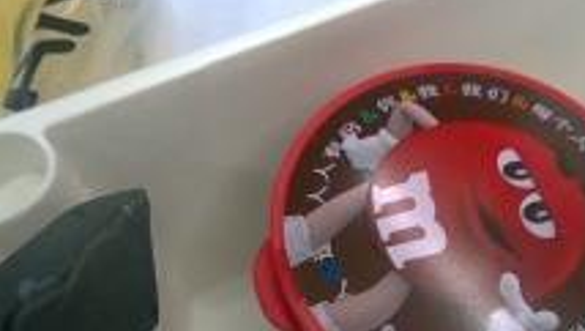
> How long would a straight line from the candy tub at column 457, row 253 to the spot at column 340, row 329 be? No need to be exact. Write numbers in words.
two centimetres
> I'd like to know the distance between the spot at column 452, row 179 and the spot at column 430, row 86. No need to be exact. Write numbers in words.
two centimetres
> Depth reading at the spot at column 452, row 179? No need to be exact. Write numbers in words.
nine centimetres
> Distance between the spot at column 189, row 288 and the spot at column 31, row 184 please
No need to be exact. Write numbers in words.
seven centimetres
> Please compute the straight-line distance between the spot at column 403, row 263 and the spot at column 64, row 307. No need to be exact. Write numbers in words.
five centimetres
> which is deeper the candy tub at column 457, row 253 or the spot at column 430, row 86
the spot at column 430, row 86
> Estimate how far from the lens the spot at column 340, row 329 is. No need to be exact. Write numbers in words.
nine centimetres
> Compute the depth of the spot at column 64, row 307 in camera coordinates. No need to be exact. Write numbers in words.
six centimetres
